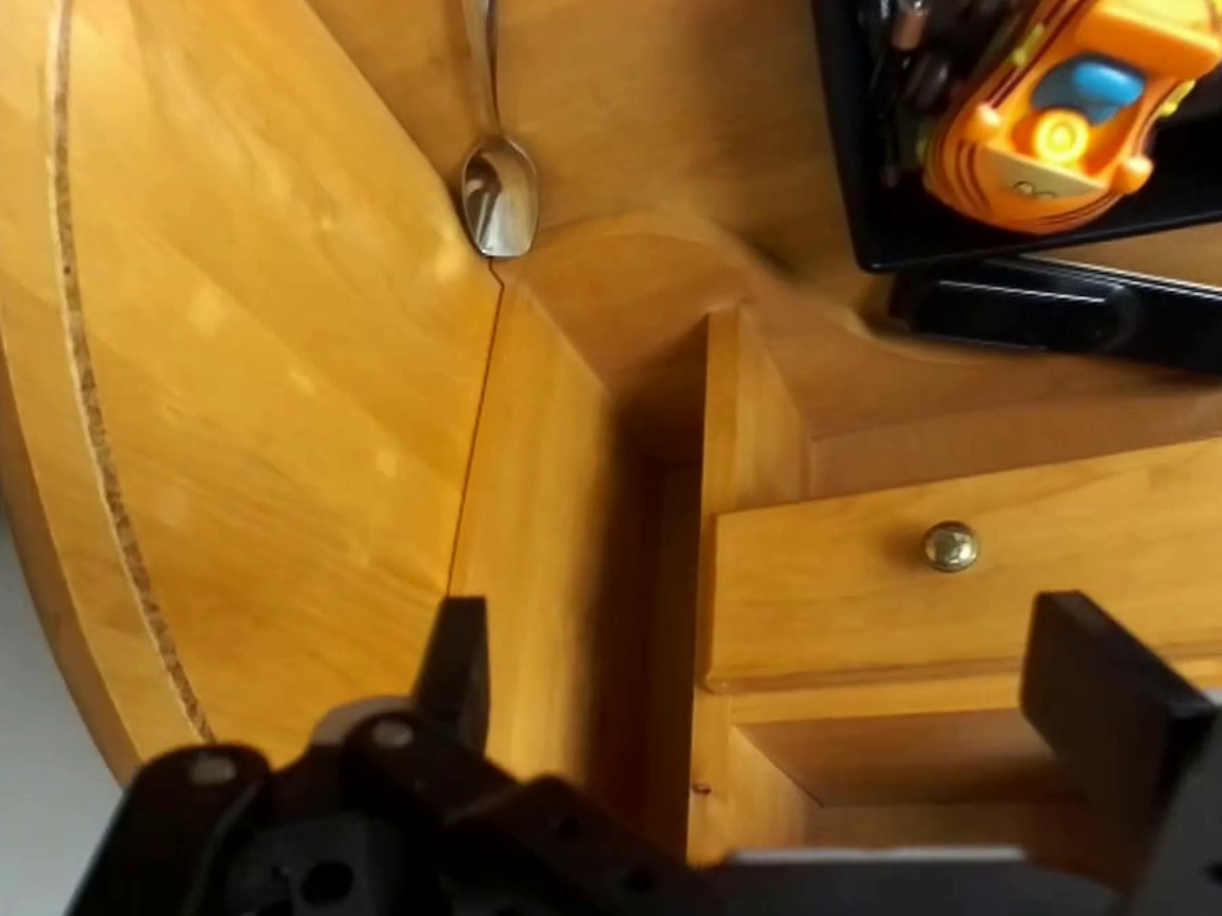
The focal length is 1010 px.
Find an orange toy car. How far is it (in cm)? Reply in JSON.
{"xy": [1036, 159], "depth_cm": 36.9}
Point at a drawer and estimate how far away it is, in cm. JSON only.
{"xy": [1133, 529], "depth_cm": 36.8}
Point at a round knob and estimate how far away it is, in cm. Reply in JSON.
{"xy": [949, 539], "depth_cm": 38.3}
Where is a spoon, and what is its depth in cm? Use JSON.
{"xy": [498, 180], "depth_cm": 49.0}
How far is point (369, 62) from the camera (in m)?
0.454
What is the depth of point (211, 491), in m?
0.346
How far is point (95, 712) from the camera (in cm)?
31.0
